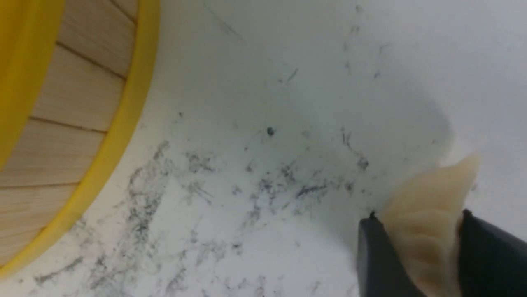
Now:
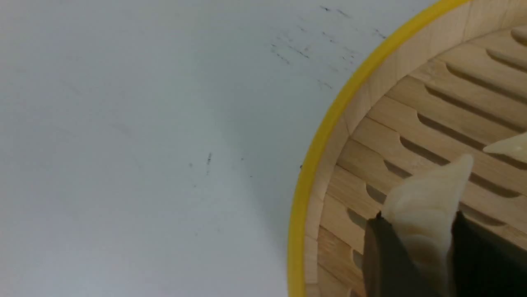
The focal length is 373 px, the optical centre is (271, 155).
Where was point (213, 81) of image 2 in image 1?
out of view
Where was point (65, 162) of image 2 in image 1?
out of view
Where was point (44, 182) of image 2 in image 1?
out of view
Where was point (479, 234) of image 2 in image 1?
on the gripper
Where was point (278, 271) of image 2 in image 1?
out of view
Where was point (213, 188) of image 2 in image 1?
out of view
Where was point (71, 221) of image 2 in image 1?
out of view
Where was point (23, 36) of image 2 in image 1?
out of view
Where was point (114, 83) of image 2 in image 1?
out of view
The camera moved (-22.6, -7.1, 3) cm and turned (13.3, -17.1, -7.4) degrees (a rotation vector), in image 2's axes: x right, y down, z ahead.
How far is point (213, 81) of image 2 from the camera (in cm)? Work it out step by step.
Match in image 1: out of view, so can't triangulate
Estimated depth ~ 27.0 cm
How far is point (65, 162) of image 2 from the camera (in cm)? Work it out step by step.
Match in image 1: out of view, so can't triangulate
Estimated depth ~ 28.9 cm
